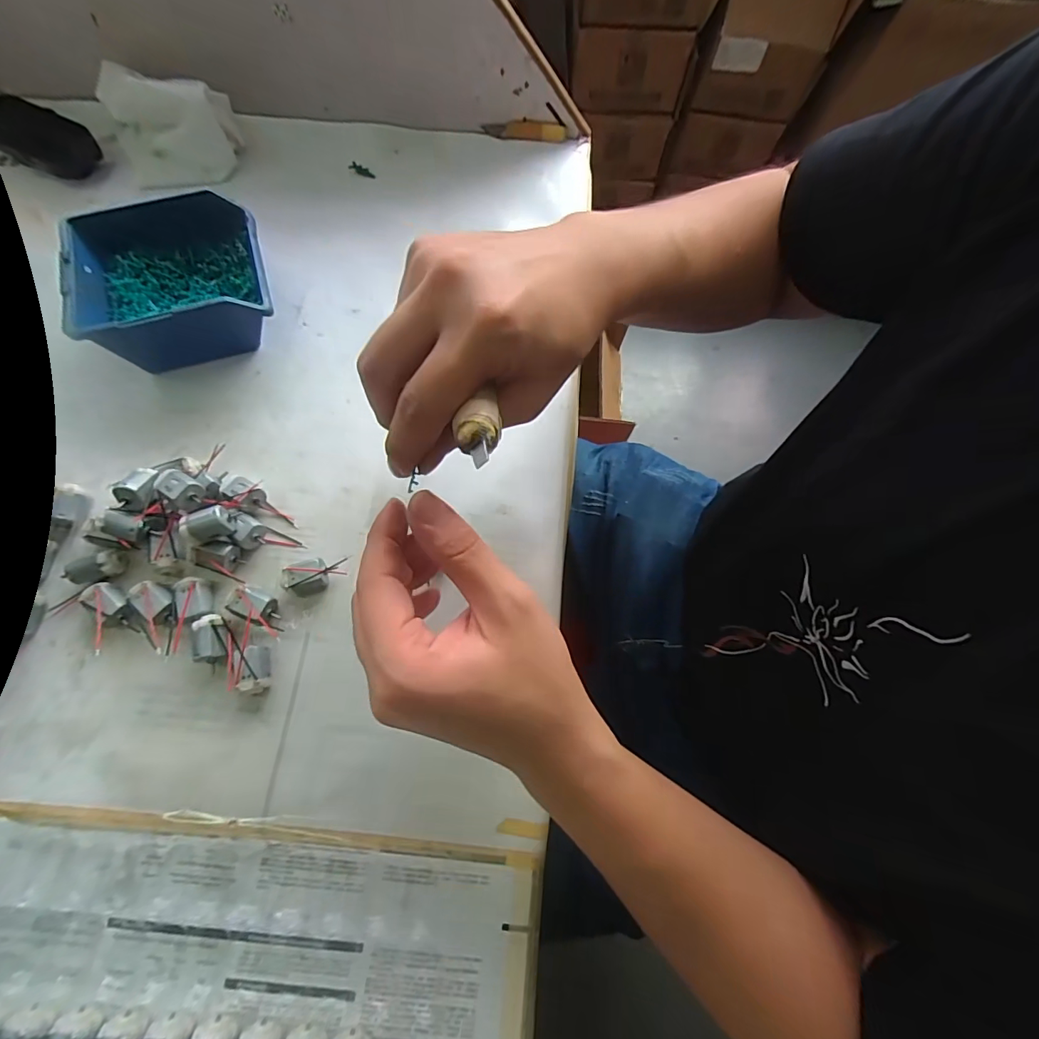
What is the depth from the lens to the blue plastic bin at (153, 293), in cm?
34.7
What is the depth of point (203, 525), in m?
0.285
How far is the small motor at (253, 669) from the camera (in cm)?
28.3
